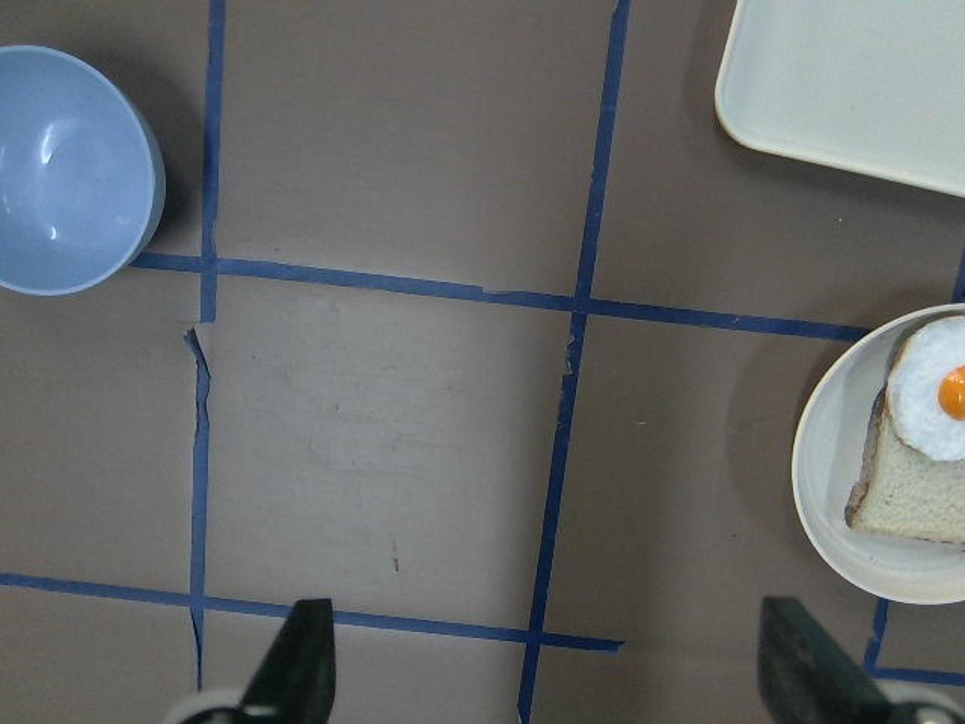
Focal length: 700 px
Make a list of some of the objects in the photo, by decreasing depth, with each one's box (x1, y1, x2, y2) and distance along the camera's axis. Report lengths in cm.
1. white plate: [792, 305, 965, 603]; 46.0 cm
2. bread slice: [846, 391, 965, 543]; 45.3 cm
3. light blue bowl: [0, 45, 166, 296]; 43.2 cm
4. fried egg: [887, 315, 965, 462]; 43.0 cm
5. white plate: [715, 0, 965, 196]; 42.3 cm

